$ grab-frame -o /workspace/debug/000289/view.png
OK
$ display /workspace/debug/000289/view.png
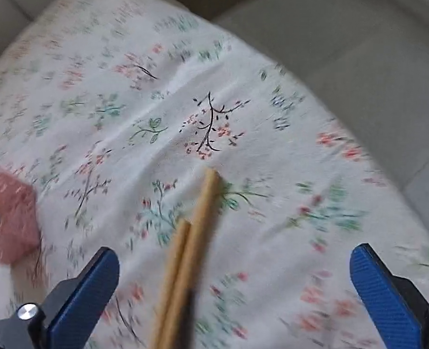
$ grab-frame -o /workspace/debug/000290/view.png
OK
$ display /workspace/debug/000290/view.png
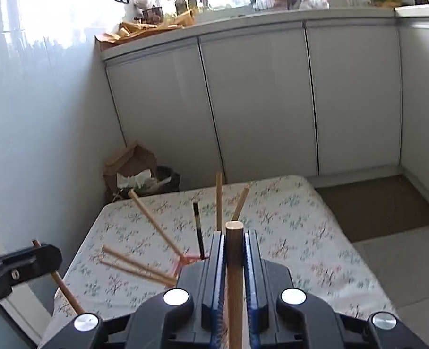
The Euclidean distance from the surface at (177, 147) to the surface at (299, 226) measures 28.5 inches.
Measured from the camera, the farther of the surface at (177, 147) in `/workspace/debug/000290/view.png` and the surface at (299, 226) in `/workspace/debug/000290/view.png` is the surface at (177, 147) in `/workspace/debug/000290/view.png`.
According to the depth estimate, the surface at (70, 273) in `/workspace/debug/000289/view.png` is 8.2 inches from the camera.
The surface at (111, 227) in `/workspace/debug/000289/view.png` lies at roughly 8.2 inches from the camera.
